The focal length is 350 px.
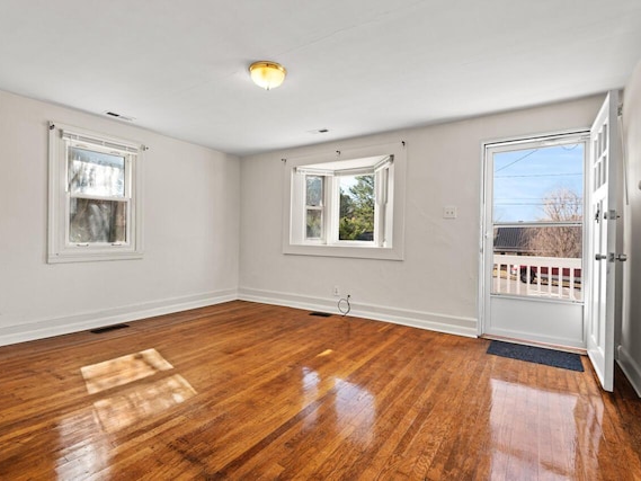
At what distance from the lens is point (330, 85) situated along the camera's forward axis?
297 centimetres

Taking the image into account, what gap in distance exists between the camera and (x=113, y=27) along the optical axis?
84.7 inches

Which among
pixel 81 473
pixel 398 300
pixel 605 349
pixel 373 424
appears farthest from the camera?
pixel 398 300

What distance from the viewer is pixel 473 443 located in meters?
1.74

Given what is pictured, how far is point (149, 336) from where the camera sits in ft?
11.6

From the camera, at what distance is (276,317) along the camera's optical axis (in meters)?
4.44

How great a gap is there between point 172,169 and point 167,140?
0.39 meters

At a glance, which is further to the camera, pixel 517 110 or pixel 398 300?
pixel 398 300

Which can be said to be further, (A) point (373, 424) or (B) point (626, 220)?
(B) point (626, 220)

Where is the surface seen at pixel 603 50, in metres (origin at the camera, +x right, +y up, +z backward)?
(1.94, 1.31, -2.39)

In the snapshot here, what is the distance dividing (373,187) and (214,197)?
2.41 m

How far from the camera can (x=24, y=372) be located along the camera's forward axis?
8.32ft

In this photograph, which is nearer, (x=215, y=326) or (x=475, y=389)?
(x=475, y=389)

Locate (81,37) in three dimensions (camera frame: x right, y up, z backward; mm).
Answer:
(-1579, 1339, -2260)

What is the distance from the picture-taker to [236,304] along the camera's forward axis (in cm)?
521

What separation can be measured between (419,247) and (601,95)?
216 cm

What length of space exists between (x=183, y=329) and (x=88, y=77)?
2.56 m

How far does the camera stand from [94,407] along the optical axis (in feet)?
6.66

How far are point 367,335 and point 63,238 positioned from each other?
3366 mm

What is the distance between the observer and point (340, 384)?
2.41 m

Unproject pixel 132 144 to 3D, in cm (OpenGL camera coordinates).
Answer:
(-229, 116, -417)

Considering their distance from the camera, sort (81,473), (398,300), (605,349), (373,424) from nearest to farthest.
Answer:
1. (81,473)
2. (373,424)
3. (605,349)
4. (398,300)

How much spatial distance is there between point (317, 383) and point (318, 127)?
2920 mm
